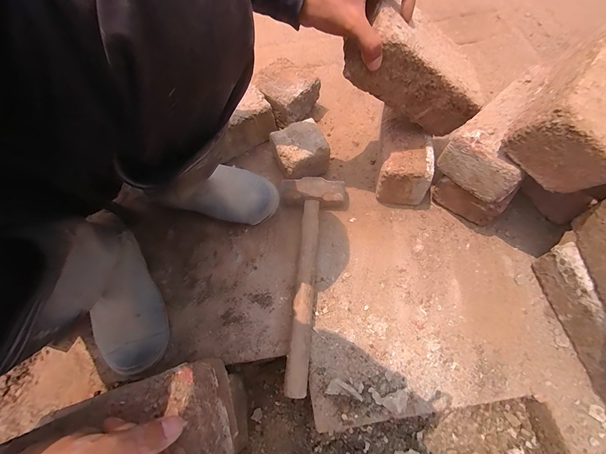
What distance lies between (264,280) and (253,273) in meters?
0.03

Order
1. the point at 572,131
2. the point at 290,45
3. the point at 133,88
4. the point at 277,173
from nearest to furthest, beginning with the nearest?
the point at 133,88
the point at 572,131
the point at 277,173
the point at 290,45

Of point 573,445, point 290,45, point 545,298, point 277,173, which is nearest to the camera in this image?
point 573,445

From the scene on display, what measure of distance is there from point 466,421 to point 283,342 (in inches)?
12.07

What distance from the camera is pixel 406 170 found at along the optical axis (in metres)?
0.44

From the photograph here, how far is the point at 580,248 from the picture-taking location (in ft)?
1.23

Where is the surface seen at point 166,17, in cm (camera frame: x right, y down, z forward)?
(-7.0, -10.9, 14.9)

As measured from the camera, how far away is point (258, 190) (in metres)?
0.50

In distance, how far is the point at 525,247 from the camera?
475 mm

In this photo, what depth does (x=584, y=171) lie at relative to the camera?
30.9 centimetres

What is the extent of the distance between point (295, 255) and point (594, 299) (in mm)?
413

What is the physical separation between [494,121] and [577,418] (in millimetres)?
410

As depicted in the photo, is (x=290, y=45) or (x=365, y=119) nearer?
(x=365, y=119)

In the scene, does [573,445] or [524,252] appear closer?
[573,445]

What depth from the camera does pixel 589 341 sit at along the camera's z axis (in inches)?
14.73

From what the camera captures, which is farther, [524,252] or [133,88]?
[524,252]

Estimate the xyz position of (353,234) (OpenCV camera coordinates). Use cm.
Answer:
(9.1, 1.4, 51.0)

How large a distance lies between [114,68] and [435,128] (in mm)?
423

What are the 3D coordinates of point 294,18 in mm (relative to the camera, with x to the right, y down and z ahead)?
(-10, -239, 330)

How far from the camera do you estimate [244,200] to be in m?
0.49

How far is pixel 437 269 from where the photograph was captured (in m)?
0.47

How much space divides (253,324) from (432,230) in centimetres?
34.7

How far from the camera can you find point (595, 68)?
0.978 ft
